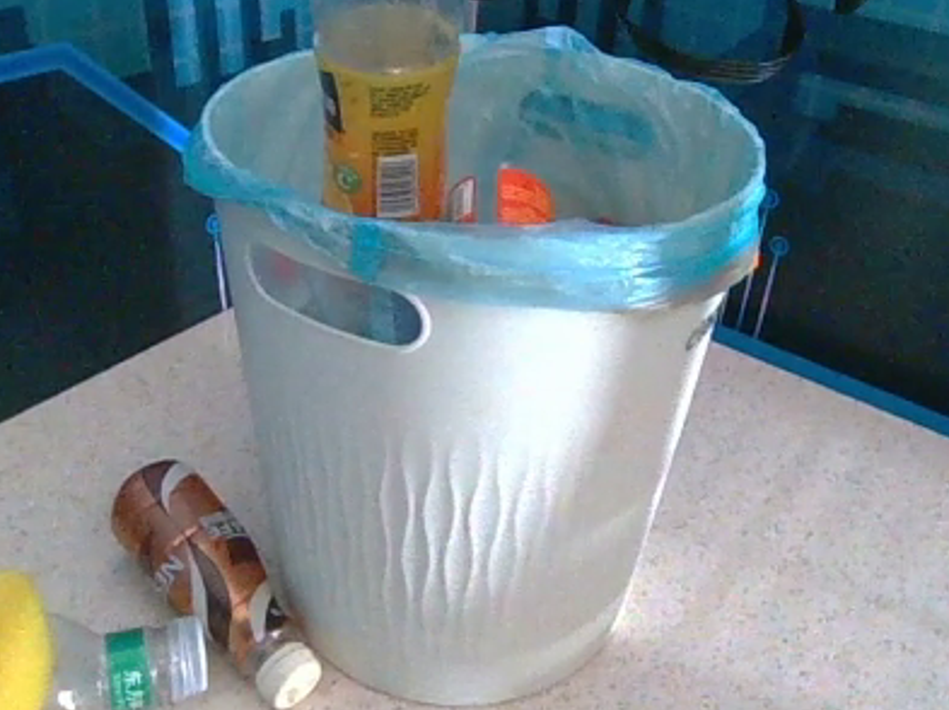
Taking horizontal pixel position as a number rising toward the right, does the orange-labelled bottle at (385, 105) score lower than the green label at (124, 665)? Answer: no
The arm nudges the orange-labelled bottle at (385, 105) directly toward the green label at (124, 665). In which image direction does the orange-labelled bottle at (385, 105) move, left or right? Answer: left
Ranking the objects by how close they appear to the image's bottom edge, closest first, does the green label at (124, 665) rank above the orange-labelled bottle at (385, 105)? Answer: yes
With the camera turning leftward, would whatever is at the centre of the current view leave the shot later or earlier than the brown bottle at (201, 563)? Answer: earlier
